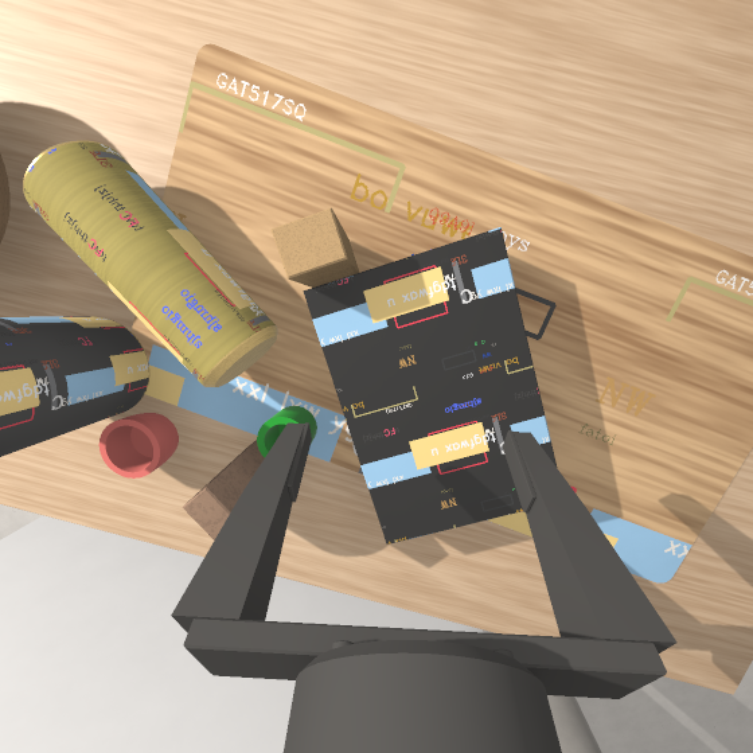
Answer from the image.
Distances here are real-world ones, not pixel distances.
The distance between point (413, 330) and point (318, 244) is 0.065 m.
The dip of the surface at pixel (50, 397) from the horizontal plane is 90 degrees.
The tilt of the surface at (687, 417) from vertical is 90 degrees.
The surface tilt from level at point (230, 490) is 90 degrees.
